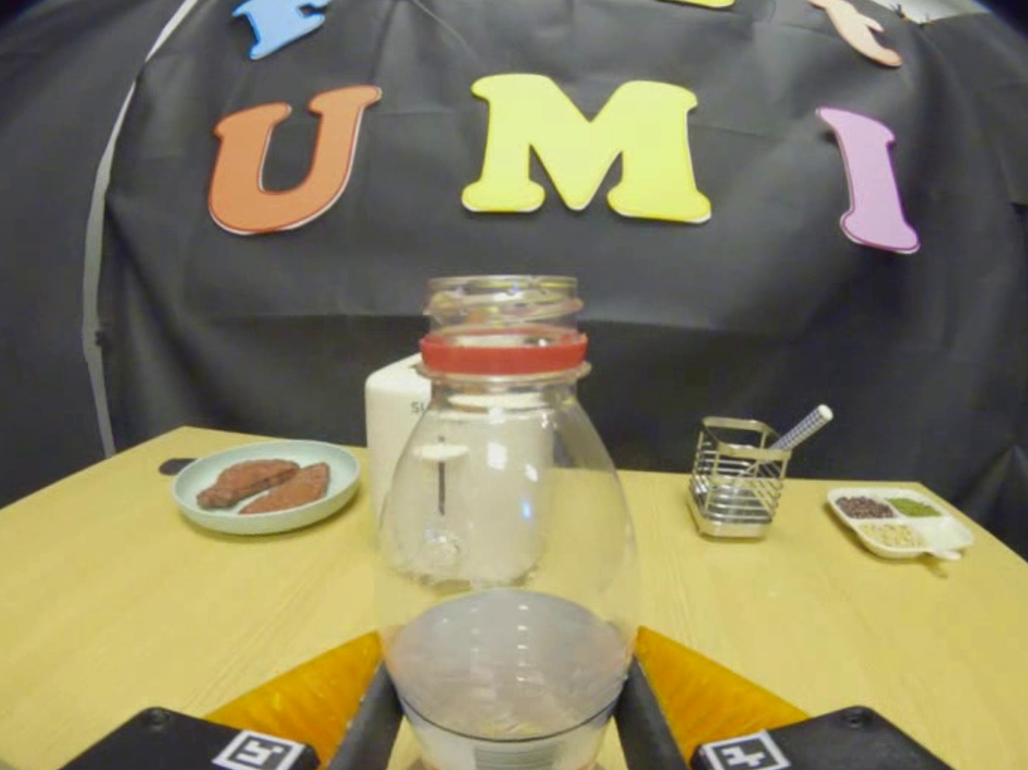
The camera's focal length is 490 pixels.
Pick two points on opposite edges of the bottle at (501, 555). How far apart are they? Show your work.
Actual size ≈ 5.5 cm
Edge pixels: (379, 555), (634, 555)
Apparent size = 634 - 379 = 255 px
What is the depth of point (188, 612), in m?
0.279
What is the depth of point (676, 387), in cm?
60.0
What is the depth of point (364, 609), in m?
0.306
